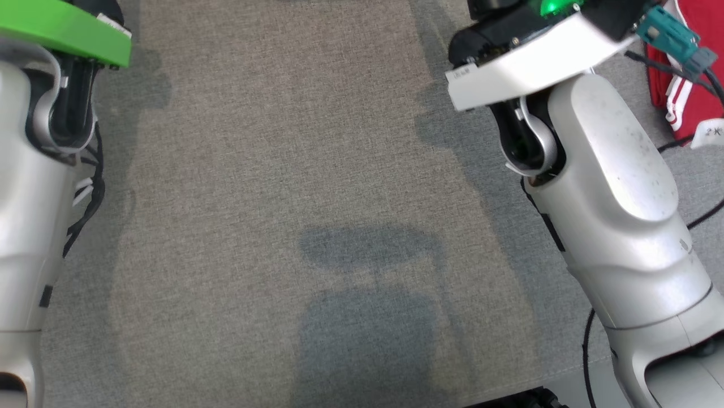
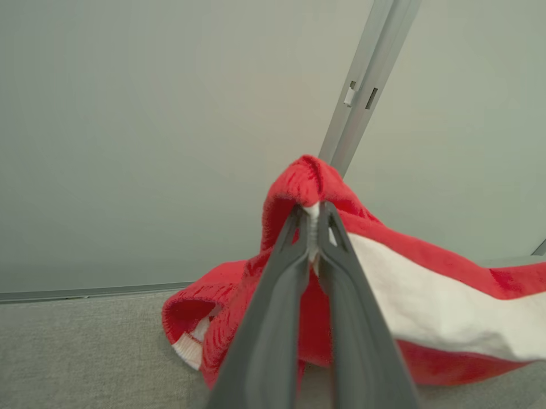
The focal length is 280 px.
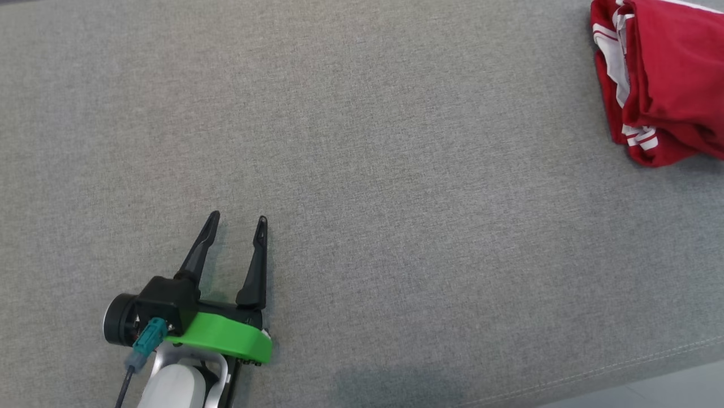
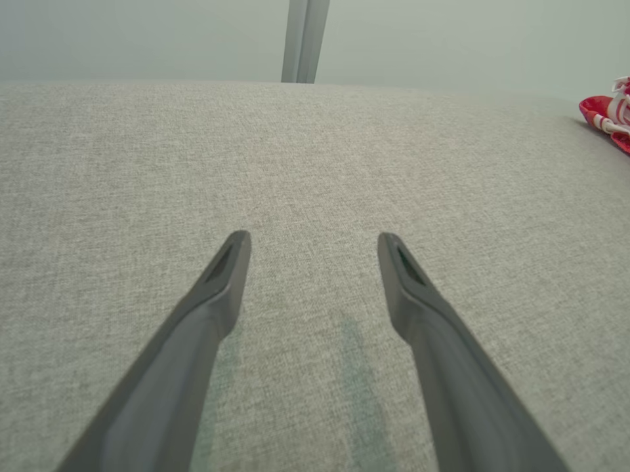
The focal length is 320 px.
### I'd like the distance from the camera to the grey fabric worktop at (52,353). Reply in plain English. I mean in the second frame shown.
Measured from the camera, the grey fabric worktop at (52,353) is 16.1 cm away.

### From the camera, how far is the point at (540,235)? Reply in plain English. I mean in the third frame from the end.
The camera is separated from the point at (540,235) by 83.1 cm.

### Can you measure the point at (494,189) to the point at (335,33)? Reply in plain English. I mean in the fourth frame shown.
As the crow flies, the point at (494,189) to the point at (335,33) is 50.2 cm.

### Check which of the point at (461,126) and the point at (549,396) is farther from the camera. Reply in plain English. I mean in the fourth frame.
Given the point at (461,126) and the point at (549,396), the farther one from the lens is the point at (461,126).

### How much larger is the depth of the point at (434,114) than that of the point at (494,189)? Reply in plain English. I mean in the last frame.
The front-to-back separation from the point at (494,189) back to the point at (434,114) is 8.5 cm.

